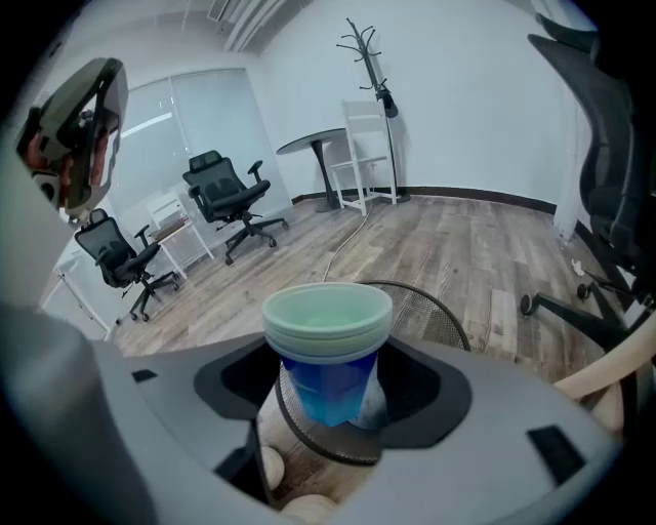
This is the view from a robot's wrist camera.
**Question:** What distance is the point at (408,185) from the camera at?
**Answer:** approximately 1.370 m

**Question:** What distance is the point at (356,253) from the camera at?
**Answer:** approximately 0.811 m

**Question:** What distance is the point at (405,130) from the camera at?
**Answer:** approximately 1.060 m

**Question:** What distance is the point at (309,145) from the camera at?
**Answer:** approximately 1.361 m

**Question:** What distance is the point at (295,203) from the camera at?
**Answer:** approximately 2.453 m

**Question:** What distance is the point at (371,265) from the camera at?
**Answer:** approximately 0.698 m

